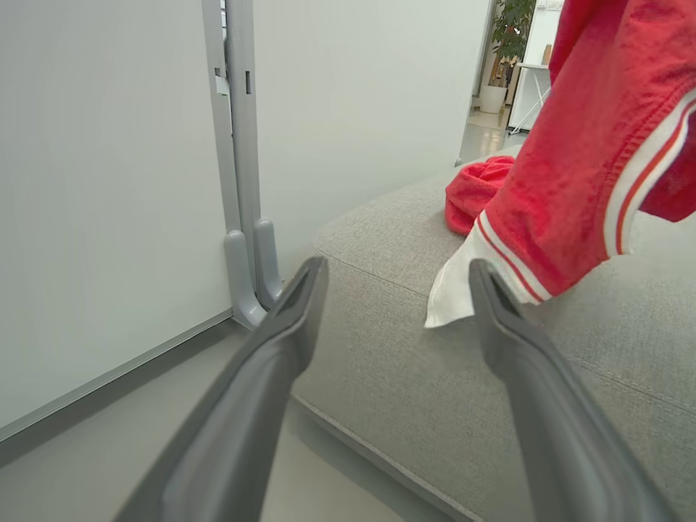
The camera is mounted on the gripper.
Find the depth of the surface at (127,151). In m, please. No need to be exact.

approximately 0.49 m

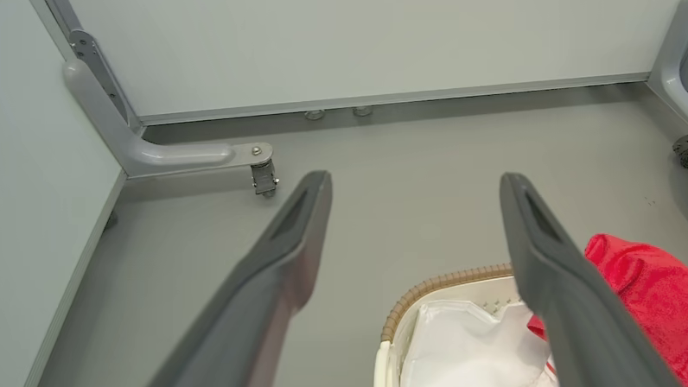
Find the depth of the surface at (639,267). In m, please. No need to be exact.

approximately 0.35 m

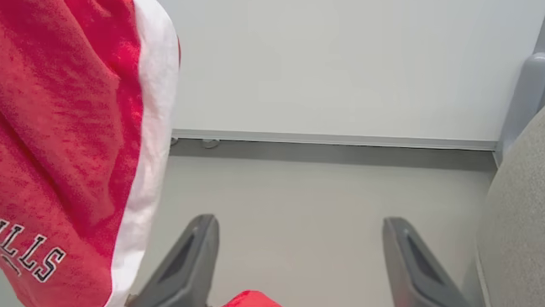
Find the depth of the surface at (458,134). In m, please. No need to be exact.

approximately 0.71 m

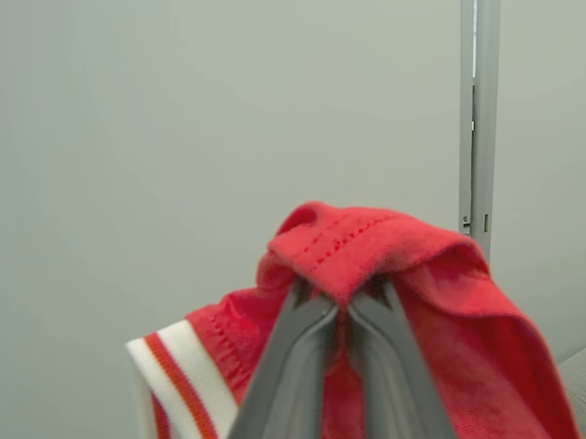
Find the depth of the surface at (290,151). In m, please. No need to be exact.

approximately 0.62 m

